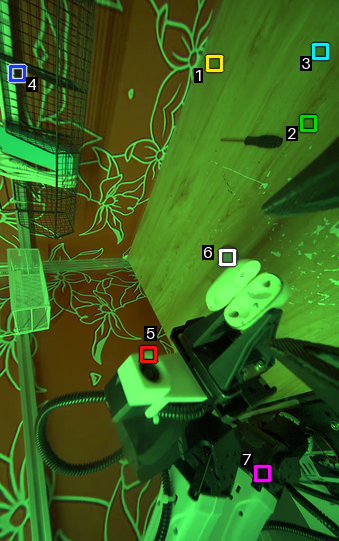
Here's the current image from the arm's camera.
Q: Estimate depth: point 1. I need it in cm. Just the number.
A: 44.7
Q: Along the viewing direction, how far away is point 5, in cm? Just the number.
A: 16.5
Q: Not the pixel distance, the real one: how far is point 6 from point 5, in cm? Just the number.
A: 34.2
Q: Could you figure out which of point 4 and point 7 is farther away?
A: point 4
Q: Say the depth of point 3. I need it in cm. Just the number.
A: 29.7
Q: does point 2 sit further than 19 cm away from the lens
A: yes
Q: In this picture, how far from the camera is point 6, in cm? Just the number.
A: 44.9
